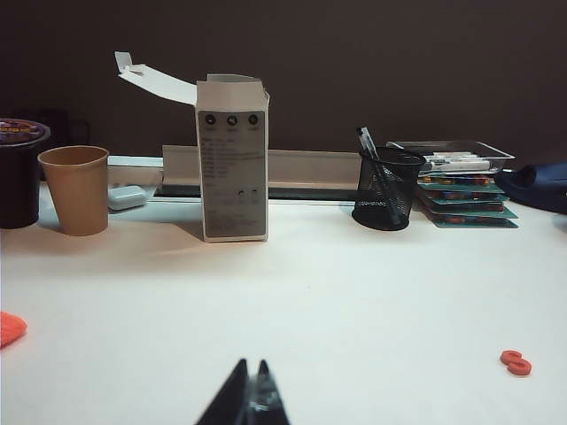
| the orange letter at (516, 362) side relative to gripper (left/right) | right |
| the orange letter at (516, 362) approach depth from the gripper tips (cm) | 17.4 |
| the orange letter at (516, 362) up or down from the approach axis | down |
